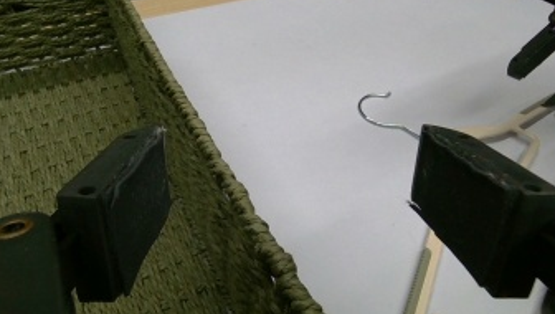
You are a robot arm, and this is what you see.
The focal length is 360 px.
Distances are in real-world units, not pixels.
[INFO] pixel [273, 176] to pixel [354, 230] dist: 8 cm
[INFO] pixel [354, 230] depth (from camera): 27 cm
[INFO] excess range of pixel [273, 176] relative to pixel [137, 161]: 21 cm
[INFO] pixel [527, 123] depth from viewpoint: 36 cm
